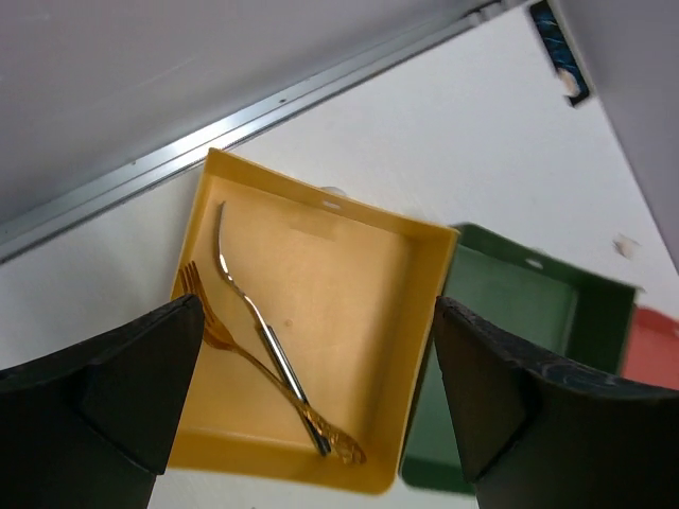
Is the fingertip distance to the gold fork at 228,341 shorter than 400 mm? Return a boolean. true
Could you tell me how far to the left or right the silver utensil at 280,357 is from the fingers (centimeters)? left: 3.5
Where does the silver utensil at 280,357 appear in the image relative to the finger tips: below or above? below
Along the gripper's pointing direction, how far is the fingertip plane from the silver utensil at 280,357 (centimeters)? 6.3
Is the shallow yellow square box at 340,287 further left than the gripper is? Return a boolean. false
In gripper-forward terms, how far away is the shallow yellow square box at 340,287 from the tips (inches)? 4.6
